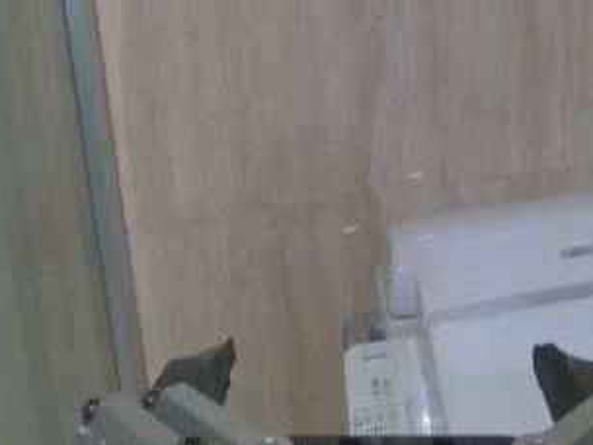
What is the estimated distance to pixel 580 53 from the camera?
2.876 ft

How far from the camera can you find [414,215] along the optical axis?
94.0 cm

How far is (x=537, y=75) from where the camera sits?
88.6 cm

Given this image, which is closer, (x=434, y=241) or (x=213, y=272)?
(x=434, y=241)

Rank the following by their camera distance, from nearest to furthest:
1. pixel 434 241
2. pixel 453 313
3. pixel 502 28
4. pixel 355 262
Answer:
pixel 453 313 → pixel 434 241 → pixel 502 28 → pixel 355 262

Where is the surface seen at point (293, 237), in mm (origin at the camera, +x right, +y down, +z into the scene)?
(-1, 16, 950)

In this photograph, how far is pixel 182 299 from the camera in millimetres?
974

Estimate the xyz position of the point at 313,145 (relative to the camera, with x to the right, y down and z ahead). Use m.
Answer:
(0.027, -0.084, 0.918)

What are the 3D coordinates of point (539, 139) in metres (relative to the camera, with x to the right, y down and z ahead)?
(0.363, -0.092, 0.910)

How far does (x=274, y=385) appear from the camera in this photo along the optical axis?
99.6cm

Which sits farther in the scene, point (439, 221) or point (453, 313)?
point (439, 221)

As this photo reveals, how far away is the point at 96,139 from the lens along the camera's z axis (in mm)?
901

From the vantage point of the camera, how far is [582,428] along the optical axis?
0.457 feet

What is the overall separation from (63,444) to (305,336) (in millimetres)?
350

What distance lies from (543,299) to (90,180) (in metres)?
0.610

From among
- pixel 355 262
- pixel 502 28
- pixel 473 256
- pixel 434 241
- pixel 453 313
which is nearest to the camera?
pixel 453 313

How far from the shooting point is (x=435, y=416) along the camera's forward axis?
2.083ft

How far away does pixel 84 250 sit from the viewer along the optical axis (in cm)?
91.2

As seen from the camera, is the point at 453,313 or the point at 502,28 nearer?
the point at 453,313

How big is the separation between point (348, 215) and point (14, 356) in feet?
1.582

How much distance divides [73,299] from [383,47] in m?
0.502

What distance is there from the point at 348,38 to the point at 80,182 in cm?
39.6

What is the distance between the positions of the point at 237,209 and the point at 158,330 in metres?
0.184
